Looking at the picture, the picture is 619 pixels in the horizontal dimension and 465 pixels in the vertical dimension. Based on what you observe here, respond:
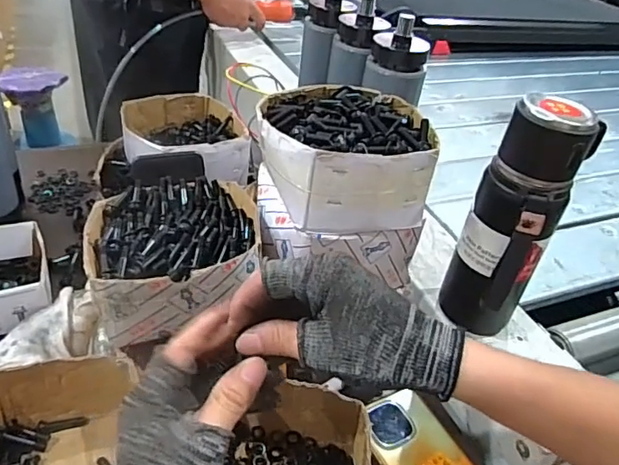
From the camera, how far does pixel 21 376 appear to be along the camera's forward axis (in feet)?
1.471

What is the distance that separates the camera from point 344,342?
0.989 feet

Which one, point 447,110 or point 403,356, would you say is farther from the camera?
point 447,110

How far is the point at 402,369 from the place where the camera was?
0.296 meters

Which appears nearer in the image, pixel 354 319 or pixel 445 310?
pixel 354 319

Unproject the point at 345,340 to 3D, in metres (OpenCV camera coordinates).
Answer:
(0.021, 0.063, 0.301)

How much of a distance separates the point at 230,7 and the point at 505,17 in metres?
0.968

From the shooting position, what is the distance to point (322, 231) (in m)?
0.458

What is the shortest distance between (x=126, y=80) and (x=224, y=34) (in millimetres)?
252

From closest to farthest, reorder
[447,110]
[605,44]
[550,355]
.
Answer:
[550,355]
[447,110]
[605,44]

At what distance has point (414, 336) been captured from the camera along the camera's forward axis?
0.300m

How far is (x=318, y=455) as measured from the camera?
18.50 inches

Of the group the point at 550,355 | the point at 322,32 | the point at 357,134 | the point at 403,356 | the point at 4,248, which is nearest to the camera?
the point at 403,356

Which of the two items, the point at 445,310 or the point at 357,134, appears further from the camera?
the point at 445,310

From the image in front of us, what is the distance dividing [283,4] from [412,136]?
33.01 inches

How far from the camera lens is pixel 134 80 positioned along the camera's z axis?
121.3 cm

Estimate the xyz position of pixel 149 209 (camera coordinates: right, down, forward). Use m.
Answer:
(-0.157, -0.022, 0.511)

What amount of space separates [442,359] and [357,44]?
1.612 feet

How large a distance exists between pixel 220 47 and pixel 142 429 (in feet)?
3.470

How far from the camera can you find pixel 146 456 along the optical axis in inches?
11.81

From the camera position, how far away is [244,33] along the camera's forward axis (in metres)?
1.249

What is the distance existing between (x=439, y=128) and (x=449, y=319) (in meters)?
0.496

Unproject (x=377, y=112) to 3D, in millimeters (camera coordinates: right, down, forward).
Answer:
(65, -116, 498)
